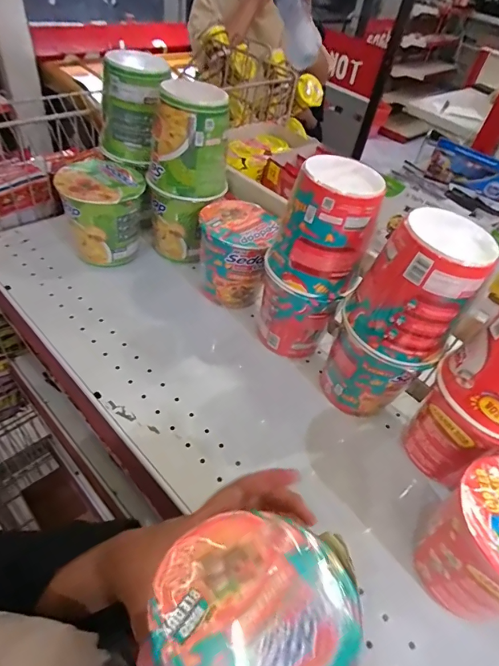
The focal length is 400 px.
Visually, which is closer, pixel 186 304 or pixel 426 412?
pixel 426 412

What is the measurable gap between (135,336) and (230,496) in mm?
260

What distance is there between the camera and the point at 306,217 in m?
0.378

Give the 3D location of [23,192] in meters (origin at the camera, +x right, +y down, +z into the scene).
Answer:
(-0.323, -0.201, 0.575)

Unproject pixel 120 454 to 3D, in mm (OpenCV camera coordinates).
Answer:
(-130, 122, 403)

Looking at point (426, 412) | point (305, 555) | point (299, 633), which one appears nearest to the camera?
point (299, 633)

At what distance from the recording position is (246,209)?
52.6cm

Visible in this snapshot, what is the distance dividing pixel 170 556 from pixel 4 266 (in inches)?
18.48

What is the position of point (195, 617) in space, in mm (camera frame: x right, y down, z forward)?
(-27, 143, 202)

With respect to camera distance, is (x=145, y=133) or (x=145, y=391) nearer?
(x=145, y=391)

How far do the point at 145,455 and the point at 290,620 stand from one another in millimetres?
226

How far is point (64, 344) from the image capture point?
0.464m

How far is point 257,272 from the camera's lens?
509mm

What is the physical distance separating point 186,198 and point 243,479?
14.55 inches

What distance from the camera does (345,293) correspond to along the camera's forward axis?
16.89 inches

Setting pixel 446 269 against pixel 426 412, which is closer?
pixel 446 269

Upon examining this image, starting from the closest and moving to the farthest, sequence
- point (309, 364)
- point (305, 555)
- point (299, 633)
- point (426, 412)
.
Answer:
1. point (299, 633)
2. point (305, 555)
3. point (426, 412)
4. point (309, 364)

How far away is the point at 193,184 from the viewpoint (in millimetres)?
500

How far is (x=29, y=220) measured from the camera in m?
0.593

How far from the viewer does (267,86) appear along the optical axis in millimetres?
868

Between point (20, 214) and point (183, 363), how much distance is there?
34.1 cm

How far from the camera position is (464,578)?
29.6cm

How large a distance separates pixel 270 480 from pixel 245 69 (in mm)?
976
